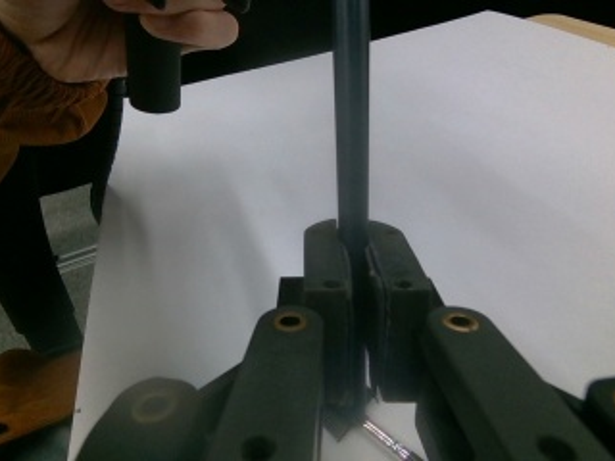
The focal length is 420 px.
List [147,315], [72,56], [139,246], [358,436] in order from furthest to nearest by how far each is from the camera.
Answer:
[139,246] → [147,315] → [72,56] → [358,436]

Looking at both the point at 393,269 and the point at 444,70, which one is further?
the point at 444,70

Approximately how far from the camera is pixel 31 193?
400 mm

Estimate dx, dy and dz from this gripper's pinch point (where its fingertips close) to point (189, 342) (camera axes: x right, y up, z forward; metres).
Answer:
(-0.071, -0.050, 0.104)

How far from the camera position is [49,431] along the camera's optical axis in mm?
265

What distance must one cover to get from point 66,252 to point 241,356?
4.265 ft

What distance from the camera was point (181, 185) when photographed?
13.14 inches

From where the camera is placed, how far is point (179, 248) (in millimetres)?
275

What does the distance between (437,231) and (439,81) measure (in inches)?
8.69

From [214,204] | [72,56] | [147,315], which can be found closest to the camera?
[72,56]

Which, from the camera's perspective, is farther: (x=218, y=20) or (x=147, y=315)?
(x=147, y=315)

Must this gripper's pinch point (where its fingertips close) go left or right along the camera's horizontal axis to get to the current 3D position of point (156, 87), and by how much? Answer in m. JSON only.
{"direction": "left", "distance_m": 0.080}

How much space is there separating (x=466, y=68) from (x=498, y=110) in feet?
0.326

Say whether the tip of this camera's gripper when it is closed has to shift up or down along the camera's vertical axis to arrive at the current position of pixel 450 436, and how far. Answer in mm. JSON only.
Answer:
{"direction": "down", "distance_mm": 23}

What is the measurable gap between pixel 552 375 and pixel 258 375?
0.165 metres

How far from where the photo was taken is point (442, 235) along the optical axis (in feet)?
0.811

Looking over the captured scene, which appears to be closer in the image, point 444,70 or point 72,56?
point 72,56

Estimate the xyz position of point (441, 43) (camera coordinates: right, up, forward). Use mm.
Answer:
(158, 221, 488)

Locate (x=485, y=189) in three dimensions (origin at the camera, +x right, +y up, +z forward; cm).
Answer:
(11.8, 2.7, 27.4)

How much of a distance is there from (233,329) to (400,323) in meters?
0.157

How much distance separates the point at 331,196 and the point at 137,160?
0.638 feet

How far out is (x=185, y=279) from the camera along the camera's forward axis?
0.829 ft

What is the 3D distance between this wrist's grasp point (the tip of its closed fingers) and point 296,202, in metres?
0.184

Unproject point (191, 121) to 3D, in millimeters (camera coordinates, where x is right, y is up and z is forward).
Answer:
(-118, 110, 424)

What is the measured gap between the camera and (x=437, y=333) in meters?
0.067

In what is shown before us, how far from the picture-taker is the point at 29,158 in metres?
0.386

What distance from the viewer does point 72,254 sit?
1.281 metres
